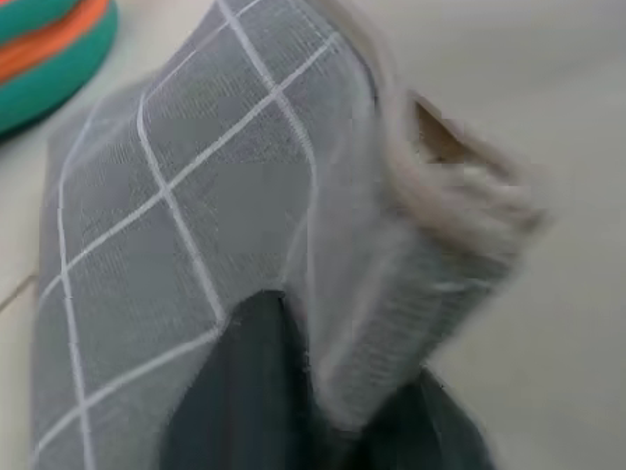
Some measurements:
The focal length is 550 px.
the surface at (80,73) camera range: 11.8 in
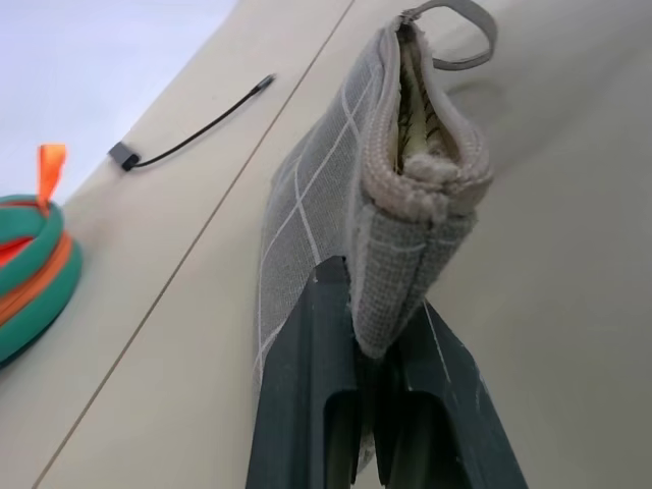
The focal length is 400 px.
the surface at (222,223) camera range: 11.2 in
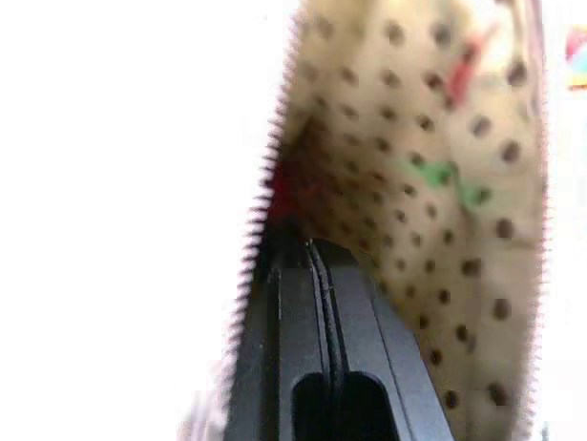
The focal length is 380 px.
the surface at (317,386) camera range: 2.4 in
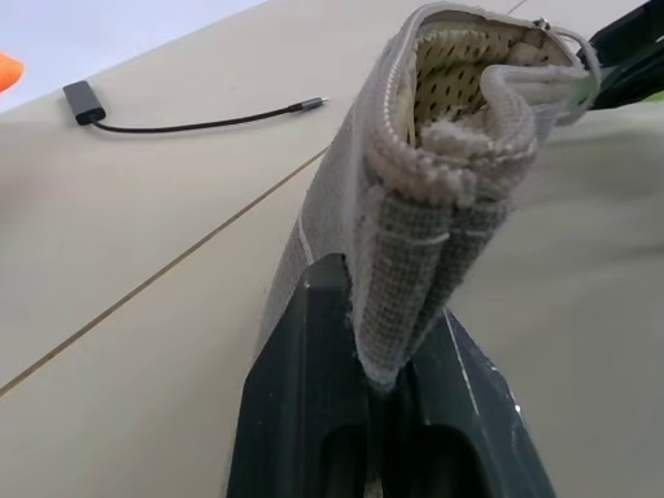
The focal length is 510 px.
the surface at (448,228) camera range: 2.1 in
